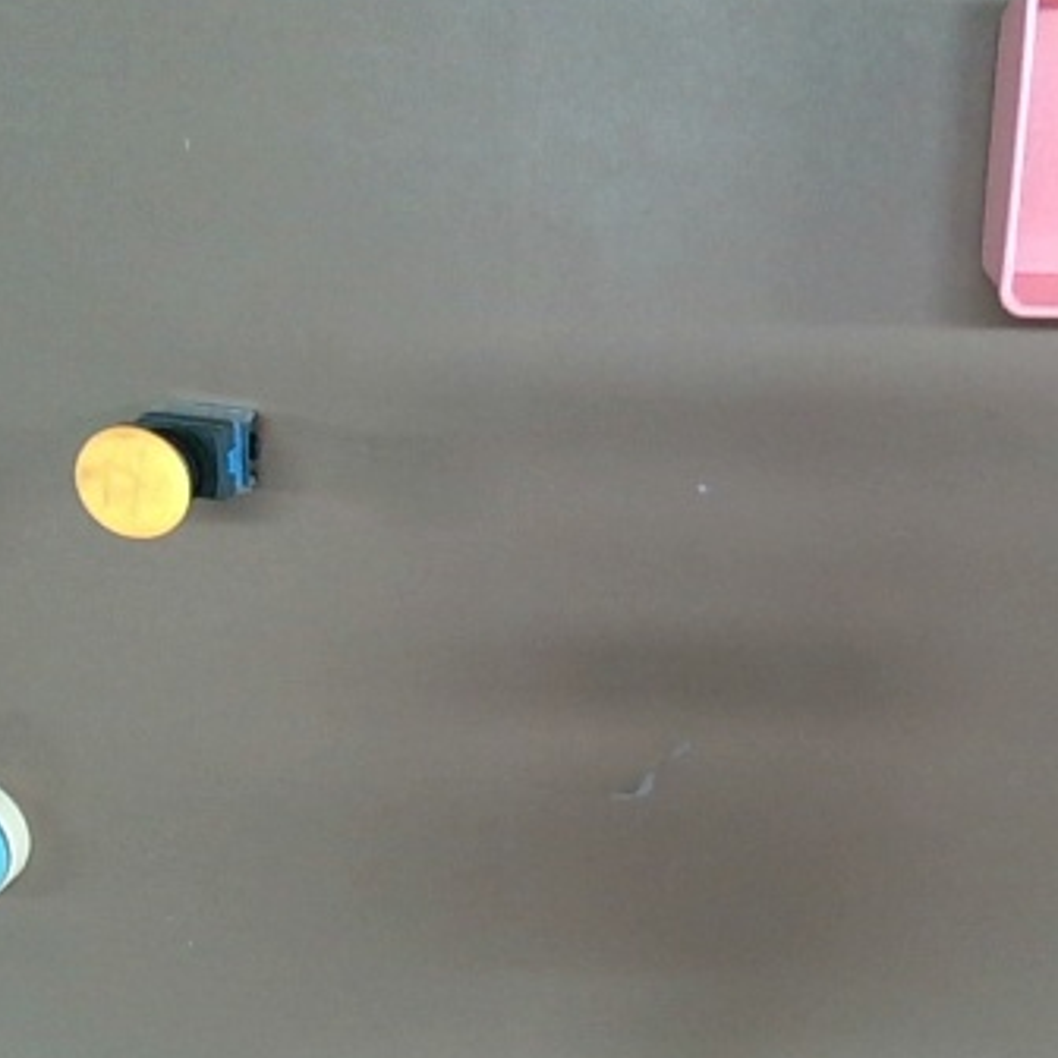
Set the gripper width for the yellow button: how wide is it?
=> 39mm
